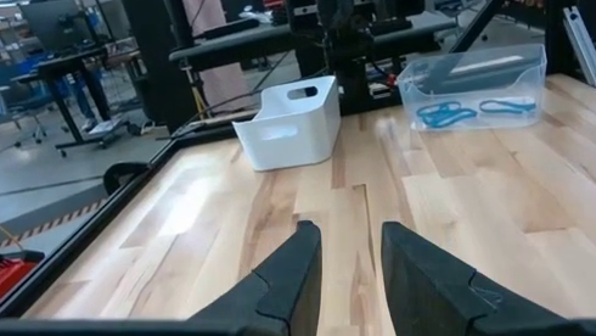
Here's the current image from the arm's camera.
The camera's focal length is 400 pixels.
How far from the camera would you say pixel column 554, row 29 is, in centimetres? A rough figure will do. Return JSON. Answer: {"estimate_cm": 64}
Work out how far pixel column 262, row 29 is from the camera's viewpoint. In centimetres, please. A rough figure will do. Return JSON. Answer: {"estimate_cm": 112}
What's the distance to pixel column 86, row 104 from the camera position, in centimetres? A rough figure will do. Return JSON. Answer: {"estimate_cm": 471}
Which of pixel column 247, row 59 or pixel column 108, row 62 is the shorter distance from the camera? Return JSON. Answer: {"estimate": "pixel column 247, row 59"}
